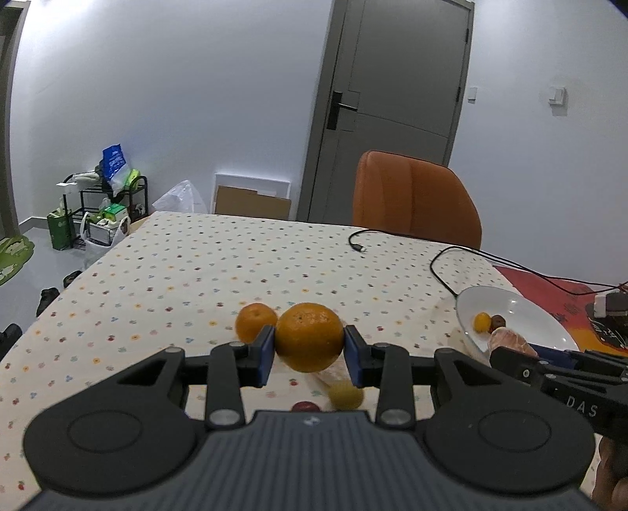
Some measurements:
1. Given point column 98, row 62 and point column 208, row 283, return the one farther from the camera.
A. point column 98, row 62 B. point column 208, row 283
A
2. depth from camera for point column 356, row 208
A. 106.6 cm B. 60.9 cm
B
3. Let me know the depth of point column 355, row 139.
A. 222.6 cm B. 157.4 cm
B
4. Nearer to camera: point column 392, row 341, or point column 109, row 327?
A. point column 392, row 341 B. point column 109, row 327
B
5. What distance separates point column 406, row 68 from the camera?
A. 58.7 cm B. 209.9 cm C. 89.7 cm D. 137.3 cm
D
